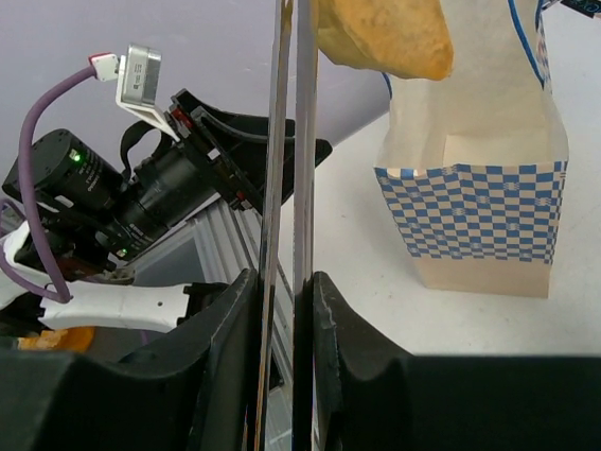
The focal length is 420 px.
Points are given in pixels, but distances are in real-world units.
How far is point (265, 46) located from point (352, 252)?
0.356 meters

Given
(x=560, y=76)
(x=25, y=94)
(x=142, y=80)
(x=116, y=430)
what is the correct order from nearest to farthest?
(x=116, y=430)
(x=142, y=80)
(x=25, y=94)
(x=560, y=76)

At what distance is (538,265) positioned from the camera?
0.440 m

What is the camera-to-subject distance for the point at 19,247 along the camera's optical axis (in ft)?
1.302

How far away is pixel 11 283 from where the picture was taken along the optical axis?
0.466 m

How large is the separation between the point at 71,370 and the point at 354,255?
640mm

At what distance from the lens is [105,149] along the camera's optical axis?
2.234ft

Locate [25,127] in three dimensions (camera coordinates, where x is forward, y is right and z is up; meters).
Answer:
(0.287, -0.190, 0.067)

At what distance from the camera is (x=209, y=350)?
7.7 cm

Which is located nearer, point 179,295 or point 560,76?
point 179,295

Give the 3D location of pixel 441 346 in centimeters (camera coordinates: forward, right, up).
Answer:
(53.4, 18.4, -15.7)

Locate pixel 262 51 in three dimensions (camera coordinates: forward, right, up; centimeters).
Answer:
(66.8, -6.1, 27.8)

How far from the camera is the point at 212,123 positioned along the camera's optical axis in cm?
31.3

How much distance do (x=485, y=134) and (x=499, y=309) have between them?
0.813 ft

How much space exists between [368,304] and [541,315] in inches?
8.81

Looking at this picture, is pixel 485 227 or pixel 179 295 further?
pixel 179 295

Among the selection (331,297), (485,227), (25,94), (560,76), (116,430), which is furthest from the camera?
(560,76)

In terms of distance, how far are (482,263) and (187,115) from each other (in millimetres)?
350

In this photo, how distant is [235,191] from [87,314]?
327 mm

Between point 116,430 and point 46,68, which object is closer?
point 116,430

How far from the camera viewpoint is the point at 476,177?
339 mm

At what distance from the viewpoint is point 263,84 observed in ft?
2.321

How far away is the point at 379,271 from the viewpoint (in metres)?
0.629
